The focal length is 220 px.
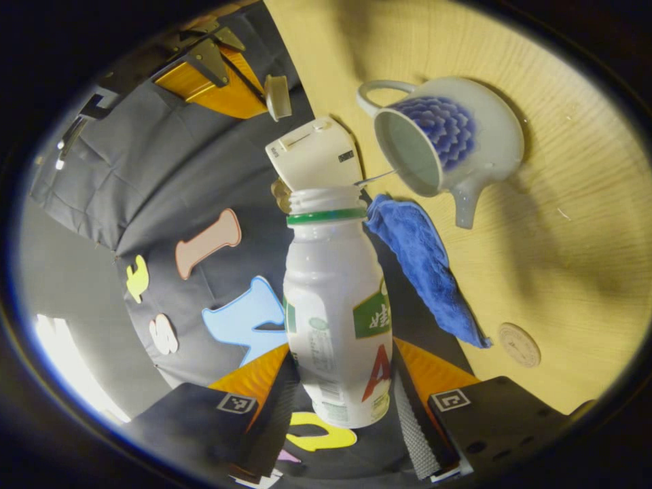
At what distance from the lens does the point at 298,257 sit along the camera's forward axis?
0.315 ft

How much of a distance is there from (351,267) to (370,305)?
2.2cm

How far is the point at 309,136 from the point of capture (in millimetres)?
367

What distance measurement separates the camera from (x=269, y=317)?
0.566 metres

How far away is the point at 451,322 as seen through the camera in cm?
34.1

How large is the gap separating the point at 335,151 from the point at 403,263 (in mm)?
306

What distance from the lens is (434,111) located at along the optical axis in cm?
6.8

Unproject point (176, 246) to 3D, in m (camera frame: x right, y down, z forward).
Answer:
(-0.546, 0.004, 0.660)

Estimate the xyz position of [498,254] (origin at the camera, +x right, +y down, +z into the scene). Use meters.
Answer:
(0.173, 0.010, 0.168)

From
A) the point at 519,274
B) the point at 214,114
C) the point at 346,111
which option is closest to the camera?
the point at 519,274

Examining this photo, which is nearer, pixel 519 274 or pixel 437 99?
pixel 437 99

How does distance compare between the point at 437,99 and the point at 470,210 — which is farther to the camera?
the point at 470,210

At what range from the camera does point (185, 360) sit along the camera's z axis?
61.0cm

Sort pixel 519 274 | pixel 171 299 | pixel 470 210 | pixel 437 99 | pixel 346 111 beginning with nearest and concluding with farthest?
pixel 437 99
pixel 470 210
pixel 519 274
pixel 346 111
pixel 171 299

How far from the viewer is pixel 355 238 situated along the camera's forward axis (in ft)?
0.315

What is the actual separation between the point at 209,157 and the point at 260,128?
167 millimetres

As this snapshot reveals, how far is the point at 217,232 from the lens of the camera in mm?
625

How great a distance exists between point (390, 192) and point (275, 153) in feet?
0.784

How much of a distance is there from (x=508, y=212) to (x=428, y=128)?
12.0cm

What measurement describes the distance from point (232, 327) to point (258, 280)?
0.203 meters

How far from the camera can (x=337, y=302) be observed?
8.9 cm

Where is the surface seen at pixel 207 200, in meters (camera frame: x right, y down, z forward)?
(-0.360, -0.153, 0.577)

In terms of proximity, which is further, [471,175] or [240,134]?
[240,134]
